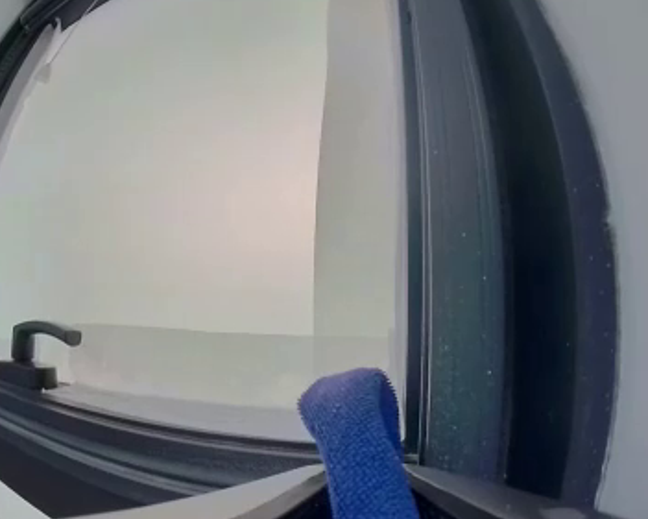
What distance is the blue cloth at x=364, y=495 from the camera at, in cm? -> Maybe 5.9 centimeters.
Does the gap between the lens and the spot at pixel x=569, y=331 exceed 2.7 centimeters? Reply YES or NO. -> YES
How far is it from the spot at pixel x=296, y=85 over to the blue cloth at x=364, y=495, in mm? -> It comes to 281 millimeters.
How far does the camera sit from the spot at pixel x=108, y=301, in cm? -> I'd say 22.3 centimeters.
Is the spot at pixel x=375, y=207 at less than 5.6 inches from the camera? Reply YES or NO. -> NO
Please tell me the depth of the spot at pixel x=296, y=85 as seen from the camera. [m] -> Estimated at 0.236 meters.
